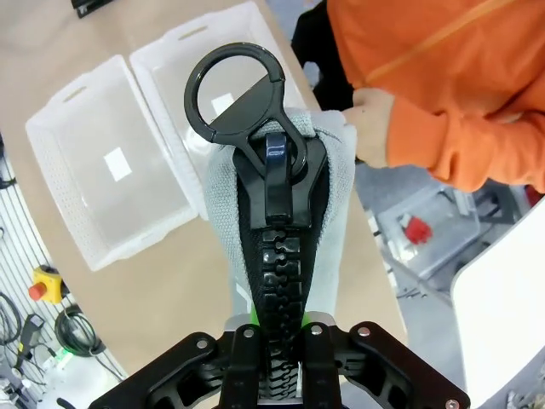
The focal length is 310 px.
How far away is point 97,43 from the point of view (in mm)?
453

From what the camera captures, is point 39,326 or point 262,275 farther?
point 39,326

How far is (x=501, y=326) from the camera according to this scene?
0.667 meters

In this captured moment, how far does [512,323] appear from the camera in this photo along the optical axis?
67.4 cm

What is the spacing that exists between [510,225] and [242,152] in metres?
1.715

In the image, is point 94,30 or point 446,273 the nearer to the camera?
point 94,30

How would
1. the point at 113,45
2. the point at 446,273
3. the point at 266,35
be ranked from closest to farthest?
1. the point at 266,35
2. the point at 113,45
3. the point at 446,273

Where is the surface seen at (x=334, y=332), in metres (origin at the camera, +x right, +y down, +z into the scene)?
(0.022, 0.045, 0.105)

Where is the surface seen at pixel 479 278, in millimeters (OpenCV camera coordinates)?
(498, 167, 622)

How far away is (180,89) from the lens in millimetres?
486

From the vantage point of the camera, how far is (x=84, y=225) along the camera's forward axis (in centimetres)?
47.3

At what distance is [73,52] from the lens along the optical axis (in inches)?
17.67

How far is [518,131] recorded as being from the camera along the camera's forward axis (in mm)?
323

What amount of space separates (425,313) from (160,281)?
1667 mm

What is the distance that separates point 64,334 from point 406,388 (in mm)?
859

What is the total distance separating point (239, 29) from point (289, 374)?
530 mm

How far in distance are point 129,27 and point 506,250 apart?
97.5cm

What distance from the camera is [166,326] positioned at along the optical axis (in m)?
0.552

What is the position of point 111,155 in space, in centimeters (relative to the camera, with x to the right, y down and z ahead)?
(-28.7, -9.4, 49.0)

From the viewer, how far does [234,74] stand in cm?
49.3

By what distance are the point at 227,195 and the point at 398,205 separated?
60.85 inches

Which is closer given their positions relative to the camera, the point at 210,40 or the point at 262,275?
the point at 262,275

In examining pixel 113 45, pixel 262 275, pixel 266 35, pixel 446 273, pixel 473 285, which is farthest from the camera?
pixel 446 273
